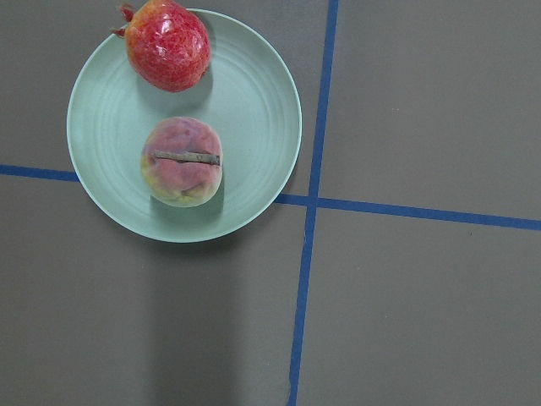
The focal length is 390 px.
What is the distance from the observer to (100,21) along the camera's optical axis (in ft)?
1.358

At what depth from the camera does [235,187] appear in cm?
40.1

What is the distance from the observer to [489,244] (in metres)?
0.405

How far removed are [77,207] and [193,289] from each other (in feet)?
0.491

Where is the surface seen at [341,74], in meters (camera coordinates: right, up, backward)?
(0.075, 0.134, -0.411)

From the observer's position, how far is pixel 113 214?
1.256ft

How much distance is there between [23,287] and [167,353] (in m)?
0.166

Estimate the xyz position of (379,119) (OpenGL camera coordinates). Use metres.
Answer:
(0.114, 0.086, -0.410)

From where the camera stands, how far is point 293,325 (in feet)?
1.325

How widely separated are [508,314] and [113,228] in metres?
0.420

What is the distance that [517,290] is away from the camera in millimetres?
404

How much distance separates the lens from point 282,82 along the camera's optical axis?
389 millimetres

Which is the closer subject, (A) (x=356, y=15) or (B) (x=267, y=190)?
(B) (x=267, y=190)

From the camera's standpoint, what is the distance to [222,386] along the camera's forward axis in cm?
40.2

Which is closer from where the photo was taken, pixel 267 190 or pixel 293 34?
pixel 267 190

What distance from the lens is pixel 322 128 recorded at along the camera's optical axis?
16.14 inches

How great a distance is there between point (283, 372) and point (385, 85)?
0.318 metres

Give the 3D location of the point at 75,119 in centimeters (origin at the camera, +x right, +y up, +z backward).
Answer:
(-19.3, 8.1, -38.7)

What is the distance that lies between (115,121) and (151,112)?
3.8 cm

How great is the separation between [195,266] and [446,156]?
0.940 feet
